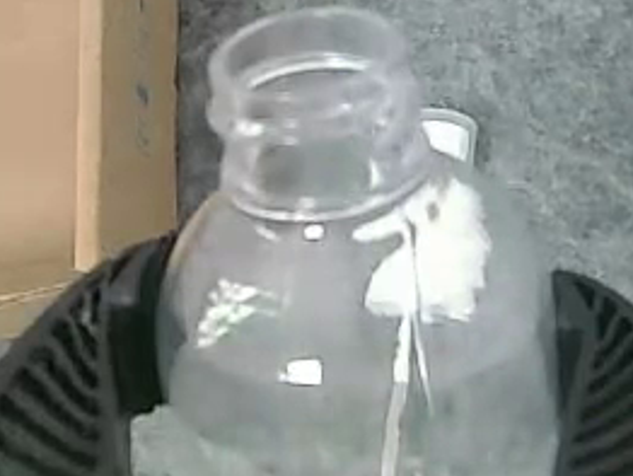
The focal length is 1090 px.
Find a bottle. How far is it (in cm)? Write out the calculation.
Pixel: (358, 308)
Edge pixels: (172, 351), (552, 351)
Size in the image = 552 - 172 = 380 px
Physical size ~ 4.2 cm
Distance = focal length * physical size / size in the image = 1090 * 4.2 / 380 = 12.0 cm
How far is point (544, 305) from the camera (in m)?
0.12
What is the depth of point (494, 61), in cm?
28.2
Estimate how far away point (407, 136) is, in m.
0.12
